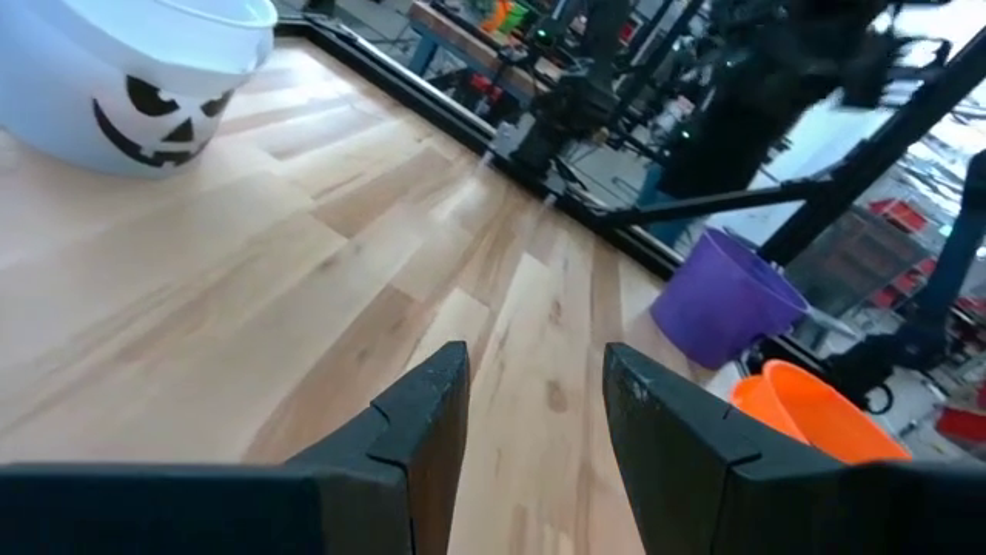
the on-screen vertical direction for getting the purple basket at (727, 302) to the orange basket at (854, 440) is down
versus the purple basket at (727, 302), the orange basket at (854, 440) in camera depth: closer
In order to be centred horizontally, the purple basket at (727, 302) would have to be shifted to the left.
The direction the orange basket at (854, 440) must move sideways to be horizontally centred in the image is left.
